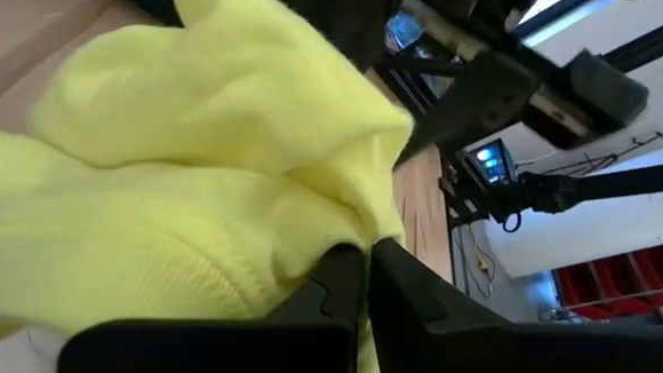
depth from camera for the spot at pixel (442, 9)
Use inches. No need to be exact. 7 in or so.
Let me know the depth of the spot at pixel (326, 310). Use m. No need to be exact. Looks like 0.06 m.
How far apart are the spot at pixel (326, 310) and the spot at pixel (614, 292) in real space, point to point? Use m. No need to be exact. I get 3.68 m.
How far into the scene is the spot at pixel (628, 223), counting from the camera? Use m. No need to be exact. Depth: 2.72 m.
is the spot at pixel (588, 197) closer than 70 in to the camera yes
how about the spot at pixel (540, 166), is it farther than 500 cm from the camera no
